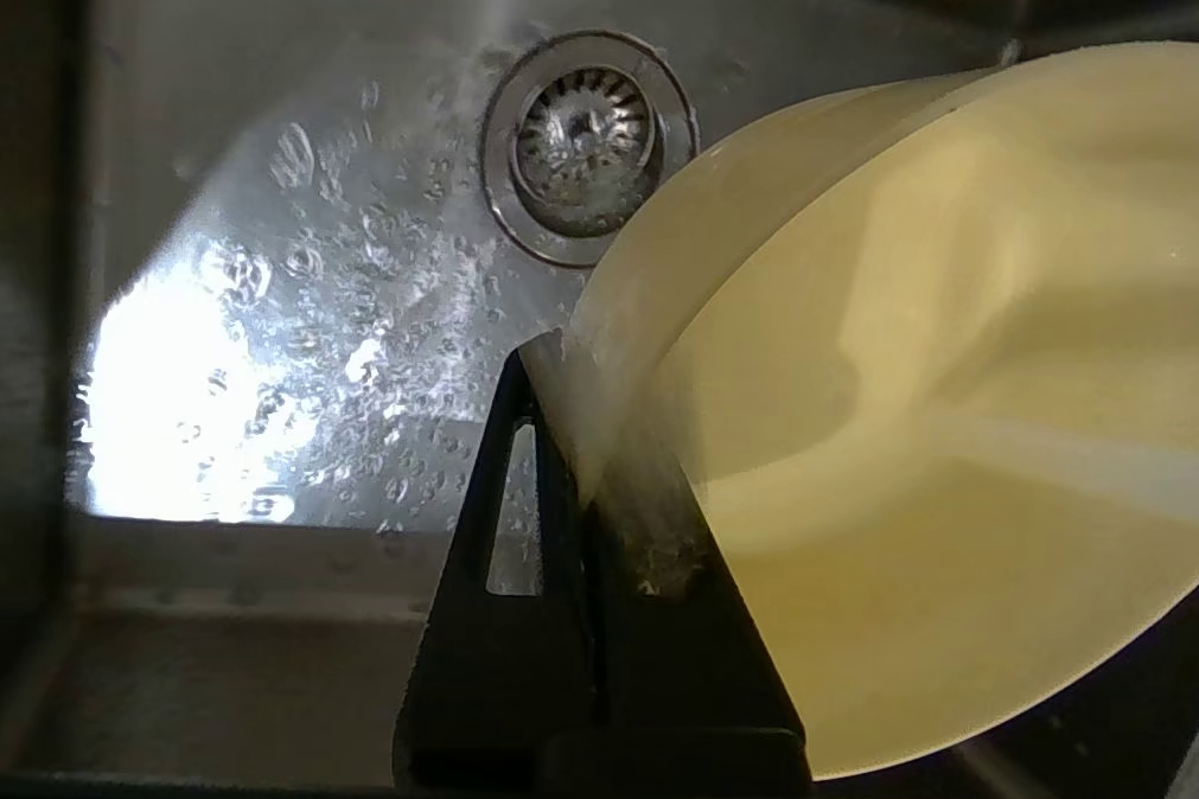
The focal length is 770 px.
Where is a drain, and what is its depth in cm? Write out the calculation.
Pixel: (592, 136)
Opposite edges: (501, 224), (654, 56)
Size in pixels = sqrt((654 - 501)^2 + (224 - 56)^2) = 227 px
Actual size: about 12.0 cm
Distance = focal length * actual size / size in pixels = 770 * 12.0 / 227 = 40.7 cm
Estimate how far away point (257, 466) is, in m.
0.401
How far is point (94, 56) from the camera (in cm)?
34.3
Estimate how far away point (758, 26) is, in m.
0.418
